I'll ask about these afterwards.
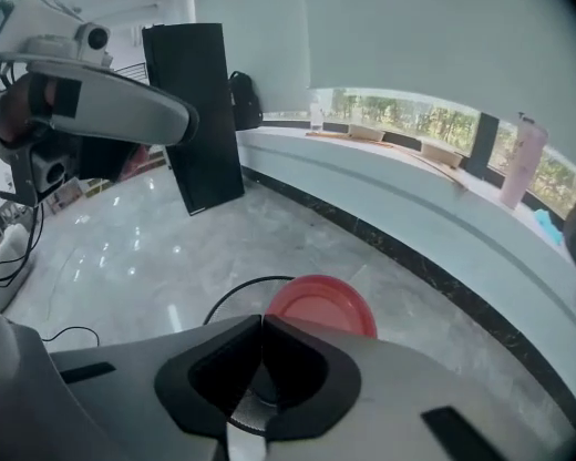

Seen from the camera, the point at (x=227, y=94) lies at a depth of 78.5 cm.
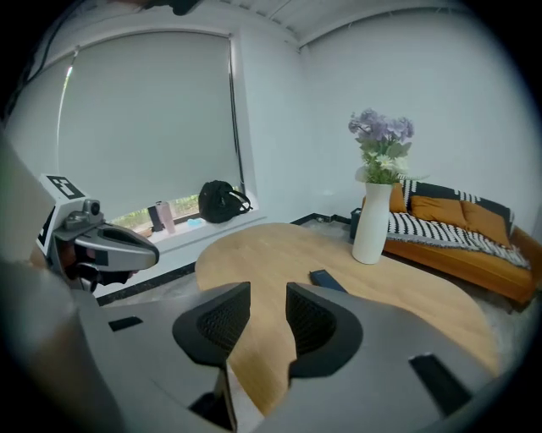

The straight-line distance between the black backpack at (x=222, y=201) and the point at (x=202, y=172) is 43.2 cm.
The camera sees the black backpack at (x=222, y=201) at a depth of 91.7 cm.
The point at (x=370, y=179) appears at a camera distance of 26.3 cm.
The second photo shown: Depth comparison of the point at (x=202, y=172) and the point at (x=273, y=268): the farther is the point at (x=202, y=172).
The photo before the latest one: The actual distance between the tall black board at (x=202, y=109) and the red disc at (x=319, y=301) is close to 106.7 cm.
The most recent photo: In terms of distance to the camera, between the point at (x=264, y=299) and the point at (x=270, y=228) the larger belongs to the point at (x=270, y=228).
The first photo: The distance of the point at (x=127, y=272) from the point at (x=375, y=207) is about 114.0 cm.
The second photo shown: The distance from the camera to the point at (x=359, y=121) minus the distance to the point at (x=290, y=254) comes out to -22.1 cm.
